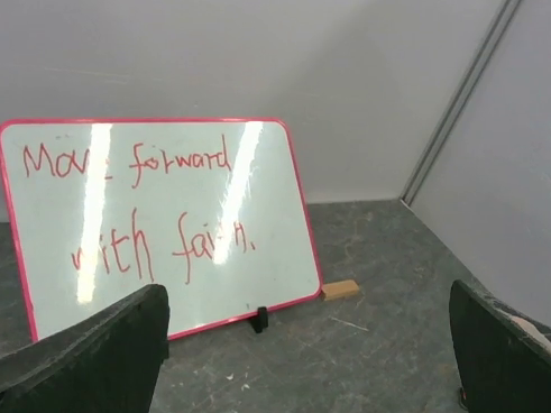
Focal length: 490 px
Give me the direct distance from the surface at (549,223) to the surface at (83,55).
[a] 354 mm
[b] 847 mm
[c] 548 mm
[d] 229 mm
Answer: b
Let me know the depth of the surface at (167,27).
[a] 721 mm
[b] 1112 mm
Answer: a
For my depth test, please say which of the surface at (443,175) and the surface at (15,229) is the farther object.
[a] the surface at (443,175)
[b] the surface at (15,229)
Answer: a
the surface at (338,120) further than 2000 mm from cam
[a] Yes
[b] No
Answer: b
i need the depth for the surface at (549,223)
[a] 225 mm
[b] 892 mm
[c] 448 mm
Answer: b
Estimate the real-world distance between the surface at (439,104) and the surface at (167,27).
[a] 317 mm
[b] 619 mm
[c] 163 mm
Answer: b
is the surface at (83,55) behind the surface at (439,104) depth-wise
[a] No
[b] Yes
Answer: a
